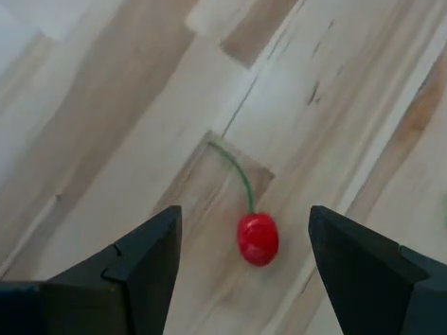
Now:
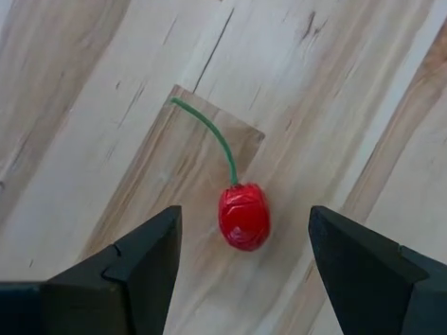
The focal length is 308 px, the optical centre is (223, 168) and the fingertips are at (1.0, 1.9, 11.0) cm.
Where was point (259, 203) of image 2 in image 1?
[270, 227]
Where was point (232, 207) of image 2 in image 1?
[248, 228]
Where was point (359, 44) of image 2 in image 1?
[349, 111]
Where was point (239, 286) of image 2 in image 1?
[247, 296]
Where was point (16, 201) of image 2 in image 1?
[68, 211]
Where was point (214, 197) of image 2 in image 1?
[232, 222]
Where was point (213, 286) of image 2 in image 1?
[226, 295]
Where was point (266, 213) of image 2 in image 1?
[276, 235]
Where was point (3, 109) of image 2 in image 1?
[68, 134]
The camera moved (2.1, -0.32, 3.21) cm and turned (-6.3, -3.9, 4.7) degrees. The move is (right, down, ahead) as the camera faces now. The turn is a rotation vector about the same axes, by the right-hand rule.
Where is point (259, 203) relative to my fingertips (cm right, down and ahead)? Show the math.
In image 1: (270, 227)
Lens distortion: small
Without the rotation = (270, 227) rotated by (6.3, 3.9, -4.7) degrees = (294, 188)
Parallax in x = 294 - 259 = 35 px
Pixels from centre = 294 - 223 = 71 px
Depth = (focal length * move right - pixels from centre * move ahead) / parallax = (308 * 2.1 - 71 * 3.21) / 35 = (646.8 - 227.91) / 35 = 418.89 / 35 = 12.0 cm
Right of the camera = (x - centre x) * depth / focal length = (259 - 223) * 12.0 / 308 = 1.4 cm
Down from the camera = (y - centre y) * depth / focal length = (203 - 168) * 12.0 / 308 = 1.4 cm
Offset = (right, down, depth) - fingertips = (1.4, 1.4, 12.0) - (1.0, 1.9, 11.0) = (0.4, -0.5, 1.0) cm
Between the fingers? maybe
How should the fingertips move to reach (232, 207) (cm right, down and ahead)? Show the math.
In image 1: (248, 228)
Lens distortion: small
Without the rotation = (248, 228) rotated by (6.3, 3.9, -4.7) degrees = (272, 191)
Parallax in x = 272 - 232 = 40 px
Pixels from centre = 272 - 223 = 49 px
Depth = (focal length * move right - pixels from centre * move ahead) / parallax = (308 * 2.1 - 49 * 3.21) / 40 = (646.8 - 157.29) / 40 = 489.51 / 40 = 12.2 cm
Right of the camera = (x - centre x) * depth / focal length = (232 - 223) * 12.2 / 308 = 0.4 cm
Down from the camera = (y - centre y) * depth / focal length = (207 - 168) * 12.2 / 308 = 1.5 cm
Offset = (right, down, depth) - fingertips = (0.4, 1.5, 12.2) - (1.0, 1.9, 11.0) = (-0.6, -0.4, 1.2) cm
Between the fingers? maybe
